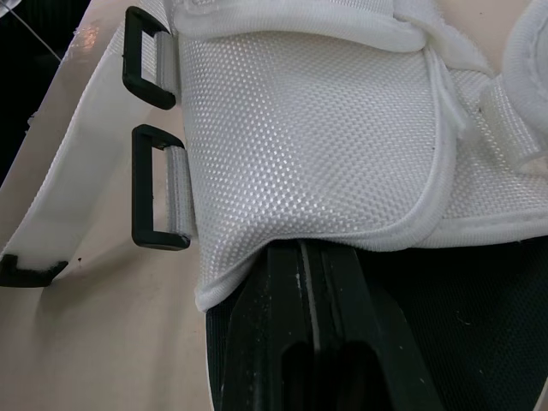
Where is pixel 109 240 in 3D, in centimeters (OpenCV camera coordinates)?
(-7.2, 1.5, 15.0)

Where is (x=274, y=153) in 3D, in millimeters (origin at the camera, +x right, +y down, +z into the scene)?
(1, -12, 78)

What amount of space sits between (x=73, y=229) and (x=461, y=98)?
0.537 ft

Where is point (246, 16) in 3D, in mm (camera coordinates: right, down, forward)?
(-7, -51, 91)

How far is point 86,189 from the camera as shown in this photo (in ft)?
0.52

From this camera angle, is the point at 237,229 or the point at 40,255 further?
the point at 40,255

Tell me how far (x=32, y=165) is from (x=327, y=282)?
203 millimetres

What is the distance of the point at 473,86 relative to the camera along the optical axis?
10.6 cm

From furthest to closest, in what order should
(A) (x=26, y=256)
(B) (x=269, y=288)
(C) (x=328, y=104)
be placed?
(A) (x=26, y=256) > (C) (x=328, y=104) > (B) (x=269, y=288)

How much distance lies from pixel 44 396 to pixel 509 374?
0.461 ft

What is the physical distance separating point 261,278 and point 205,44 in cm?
7.2

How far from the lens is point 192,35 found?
0.10m

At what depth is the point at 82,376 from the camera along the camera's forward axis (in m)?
0.12

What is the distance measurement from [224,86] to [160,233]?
0.04 m

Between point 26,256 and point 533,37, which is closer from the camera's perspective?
point 533,37

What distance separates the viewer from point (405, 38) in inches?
3.85

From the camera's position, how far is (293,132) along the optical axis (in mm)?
80

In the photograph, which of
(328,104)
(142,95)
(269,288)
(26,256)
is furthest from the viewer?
(26,256)

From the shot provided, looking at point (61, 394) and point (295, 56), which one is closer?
point (295, 56)

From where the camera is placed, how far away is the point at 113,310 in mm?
130

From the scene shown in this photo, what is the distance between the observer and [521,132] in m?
0.08

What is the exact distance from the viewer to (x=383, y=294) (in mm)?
66

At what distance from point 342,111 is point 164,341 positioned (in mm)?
95
